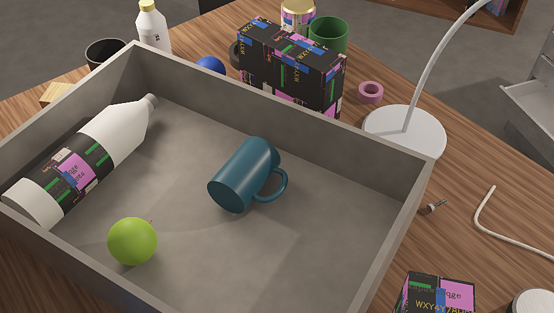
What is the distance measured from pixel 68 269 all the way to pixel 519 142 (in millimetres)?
1582

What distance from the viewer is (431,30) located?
226.8cm

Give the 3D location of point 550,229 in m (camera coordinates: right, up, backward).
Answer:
(0.443, -0.119, -0.808)

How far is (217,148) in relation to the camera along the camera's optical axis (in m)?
0.927

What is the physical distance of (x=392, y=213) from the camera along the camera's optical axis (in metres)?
0.827

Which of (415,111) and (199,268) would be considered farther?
(415,111)

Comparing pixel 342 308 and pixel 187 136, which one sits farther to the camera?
pixel 187 136

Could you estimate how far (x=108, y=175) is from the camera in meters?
0.886

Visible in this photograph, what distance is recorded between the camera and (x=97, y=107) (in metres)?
0.925

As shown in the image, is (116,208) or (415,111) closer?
(116,208)

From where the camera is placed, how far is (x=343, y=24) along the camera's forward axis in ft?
3.428

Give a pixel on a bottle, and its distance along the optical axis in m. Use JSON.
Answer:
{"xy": [80, 163], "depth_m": 0.803}

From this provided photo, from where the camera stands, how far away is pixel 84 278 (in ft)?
2.291

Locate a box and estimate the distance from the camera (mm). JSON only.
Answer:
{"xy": [291, 66], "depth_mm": 882}

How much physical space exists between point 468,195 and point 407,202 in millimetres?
214

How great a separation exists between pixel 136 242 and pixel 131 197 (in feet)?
0.496

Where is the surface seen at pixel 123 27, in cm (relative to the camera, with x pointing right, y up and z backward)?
(-71.0, 59.5, -229.9)

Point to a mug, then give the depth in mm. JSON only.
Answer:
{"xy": [247, 176], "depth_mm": 796}

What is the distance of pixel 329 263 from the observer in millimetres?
768

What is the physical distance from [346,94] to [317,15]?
1.434 meters
